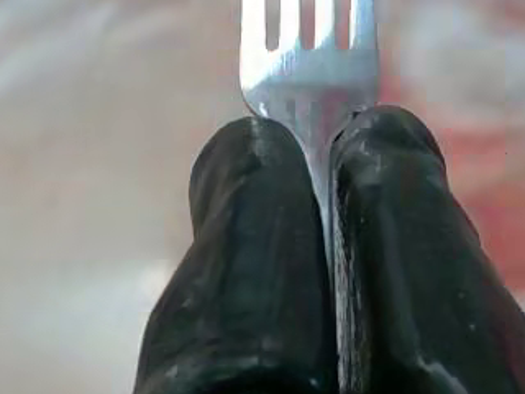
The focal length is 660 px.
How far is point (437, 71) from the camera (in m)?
0.267
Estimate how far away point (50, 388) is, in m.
0.163
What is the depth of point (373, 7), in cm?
11.7
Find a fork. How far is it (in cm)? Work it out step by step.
Pixel: (312, 89)
Opposite edges: (240, 52), (376, 52)
Apparent size = 376 − 240 = 136 px
Real size ≈ 2.3 cm
Distance = focal length × real size / apparent size = 660 × 2.3 / 136 = 11.2 cm
